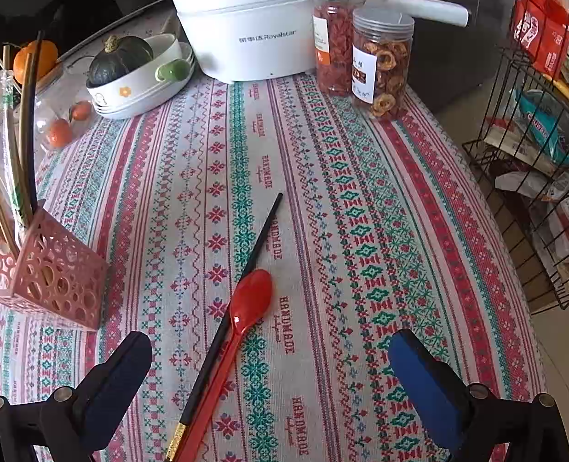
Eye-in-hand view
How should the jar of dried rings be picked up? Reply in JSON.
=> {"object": "jar of dried rings", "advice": "Grip it around the body, not by the lid, and keep it upright."}
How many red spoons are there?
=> There is one red spoon.
How far back from the lens is the black chopstick at pixel (x=221, y=336)?
=> Approx. 18.3 cm.
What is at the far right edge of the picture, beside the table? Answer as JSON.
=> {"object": "black wire rack holding packages"}
